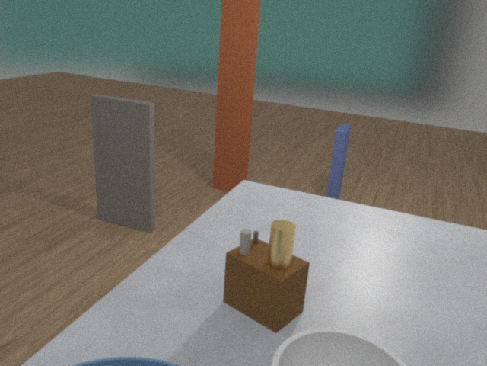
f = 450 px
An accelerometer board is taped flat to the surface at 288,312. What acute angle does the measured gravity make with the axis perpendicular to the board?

90°

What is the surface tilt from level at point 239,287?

90°

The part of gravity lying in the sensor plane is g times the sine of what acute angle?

69°

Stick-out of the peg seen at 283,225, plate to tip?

4.1 centimetres

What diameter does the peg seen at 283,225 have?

2.3 centimetres

